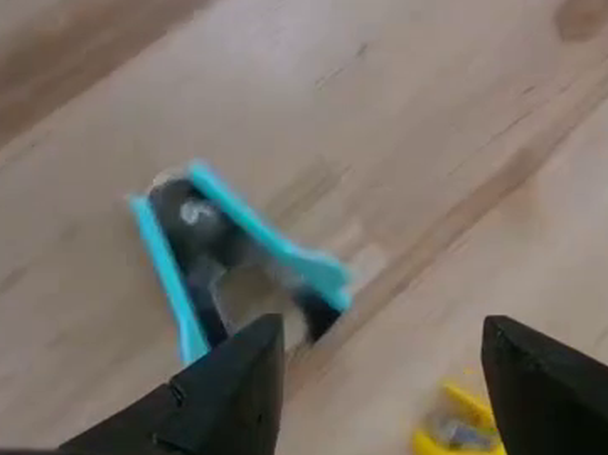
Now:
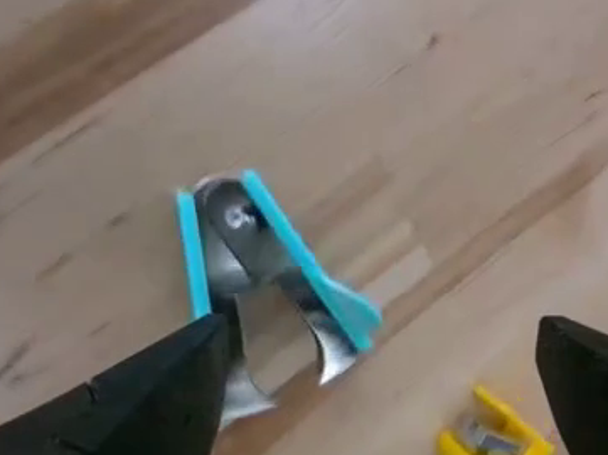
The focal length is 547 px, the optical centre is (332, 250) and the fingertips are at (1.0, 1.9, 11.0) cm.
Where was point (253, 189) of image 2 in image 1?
[202, 188]
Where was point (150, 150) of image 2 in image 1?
[101, 160]
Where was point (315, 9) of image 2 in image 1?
[252, 21]
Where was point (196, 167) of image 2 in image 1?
[145, 172]
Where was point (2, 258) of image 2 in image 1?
out of view
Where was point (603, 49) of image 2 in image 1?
[530, 48]
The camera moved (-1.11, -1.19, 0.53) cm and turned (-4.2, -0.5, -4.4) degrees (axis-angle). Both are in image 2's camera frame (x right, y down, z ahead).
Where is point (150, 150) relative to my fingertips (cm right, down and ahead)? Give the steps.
Same point in image 1: (101, 160)
Lens distortion: small
With the camera's turn undone = (101, 160) rotated by (4.2, 0.5, 4.4) degrees = (112, 101)
Shift in y = 101 − 150 = -49 px
Pixels from centre = 101 − 250 = -149 px
Depth = (focal length × move down − pixels from centre × move ahead) ÷ shift = (547 × (-1.19) − (-149) × 0.53) ÷ (-49) = (-650.93 − (-78.97)) ÷ (-49) = -571.96 ÷ (-49) = 11.7 cm
Right of the camera = (x − centre x) × depth ÷ focal length = (150 − 332) × 11.7 ÷ 547 = -3.9 cm
Down from the camera = (y − centre y) × depth ÷ focal length = (150 − 250) × 11.7 ÷ 547 = -2.1 cm
Offset = (right, down, depth) − fingertips = (-3.9, -2.1, 11.7) − (1.0, 1.9, 11.0) = (-4.9, -4.0, 0.7) cm
Between the fingers? no
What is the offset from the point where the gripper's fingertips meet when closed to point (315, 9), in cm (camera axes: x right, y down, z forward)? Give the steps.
Same point in image 1: (252, 21)
Lens distortion: small
With the camera's turn undone = (252, 21) rotated by (4.2, 0.5, 4.4) degrees = (274, -33)
Shift in y = -33 − 9 = -42 px
Pixels from centre = -33 − 250 = -283 px
Depth = (focal length × move down − pixels from centre × move ahead) ÷ shift = (547 × (-1.19) − (-283) × 0.53) ÷ (-42) = (-650.93 − (-149.99)) ÷ (-42) = -500.94 ÷ (-42) = 11.9 cm
Right of the camera = (x − centre x) × depth ÷ focal length = (315 − 332) × 11.9 ÷ 547 = -0.4 cm
Down from the camera = (y − centre y) × depth ÷ focal length = (9 − 250) × 11.9 ÷ 547 = -5.2 cm
Offset = (right, down, depth) − fingertips = (-0.4, -5.2, 11.9) − (1.0, 1.9, 11.0) = (-1.4, -7.1, 0.9) cm
Between the fingers? no
